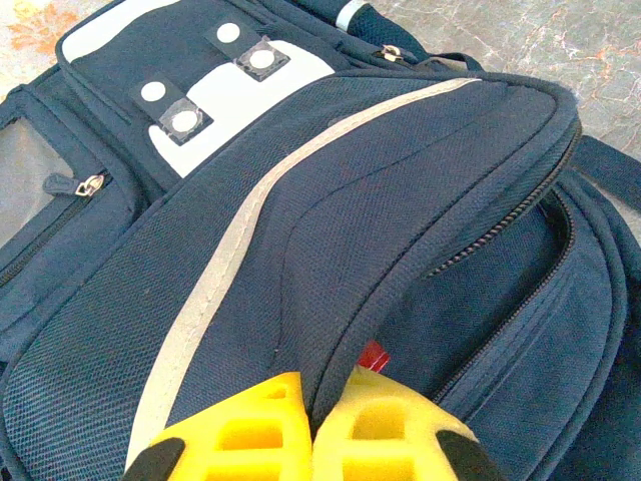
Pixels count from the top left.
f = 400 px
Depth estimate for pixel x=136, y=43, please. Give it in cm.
Around 26.2 cm
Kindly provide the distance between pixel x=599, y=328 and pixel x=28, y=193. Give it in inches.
Around 12.6 in
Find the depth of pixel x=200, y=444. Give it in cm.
Around 6.1 cm
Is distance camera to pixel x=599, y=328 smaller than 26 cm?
Yes
